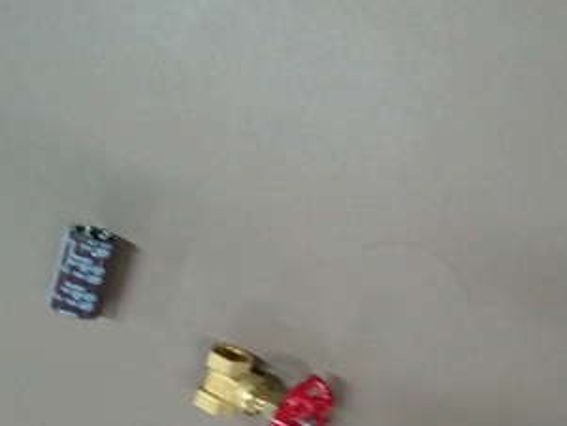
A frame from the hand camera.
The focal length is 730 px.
In 'from the camera, the brass fitting located at (x=236, y=387) is on the ___ of the capacitor located at (x=89, y=249)', which option is incorrect, left or right?
Answer:
left
If the goal is to get the capacitor located at (x=89, y=249) farther from the photo's vertical midline, should I tap its left or right side?
Answer:
right
If the image is revealed gradually from the bottom up, which of the capacitor located at (x=89, y=249) or the brass fitting located at (x=236, y=387) appears last?
Answer:
the capacitor
